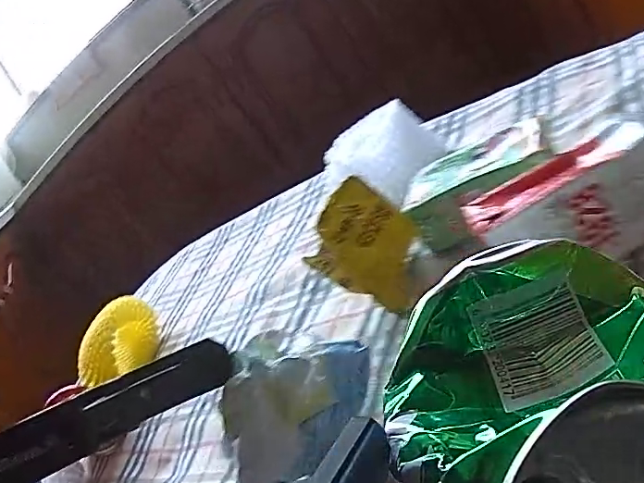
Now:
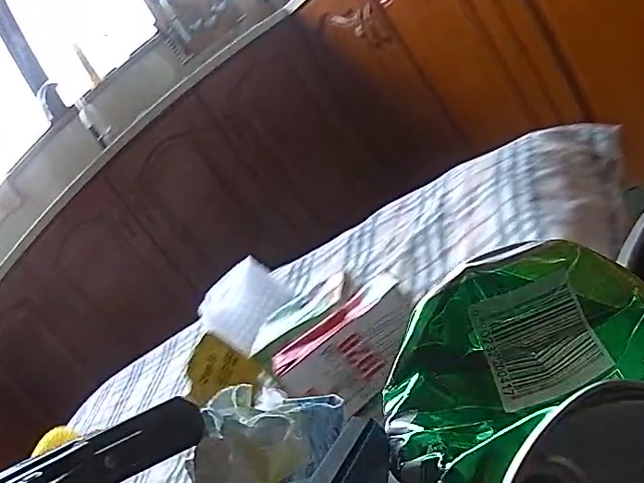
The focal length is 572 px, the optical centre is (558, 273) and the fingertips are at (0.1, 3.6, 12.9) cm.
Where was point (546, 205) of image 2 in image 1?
out of view
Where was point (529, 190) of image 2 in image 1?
out of view
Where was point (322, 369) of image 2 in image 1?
[543, 223]
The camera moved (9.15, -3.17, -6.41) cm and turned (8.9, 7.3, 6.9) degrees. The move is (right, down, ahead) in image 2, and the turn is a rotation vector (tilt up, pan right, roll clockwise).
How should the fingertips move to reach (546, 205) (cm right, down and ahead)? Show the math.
Match in image 1: out of view, so can't triangulate
Depth by eye ~ 35.0 cm
Right of the camera = (x - centre x) * depth / focal length = (546 - 558) * 35.0 / 572 = -0.7 cm
Down from the camera = (y - centre y) * depth / focal length = (205 - 273) * 35.0 / 572 = -4.2 cm
From the fingertips = (right, down, depth) - fingertips = (-0.7, -4.2, 35.0) - (0.1, 3.6, 12.9) = (-0.8, -7.8, 22.1) cm
Is that point where the fingertips would close? no
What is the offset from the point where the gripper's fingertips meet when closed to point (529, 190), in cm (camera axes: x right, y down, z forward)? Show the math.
Match in image 1: out of view, so can't triangulate
Depth by eye ~ 37.6 cm
Right of the camera = (x - centre x) * depth / focal length = (529 - 558) * 37.6 / 572 = -1.9 cm
Down from the camera = (y - centre y) * depth / focal length = (190 - 273) * 37.6 / 572 = -5.5 cm
From the fingertips = (right, down, depth) - fingertips = (-1.9, -5.5, 37.6) - (0.1, 3.6, 12.9) = (-2.0, -9.1, 24.7) cm
Is that point where the fingertips would close? no
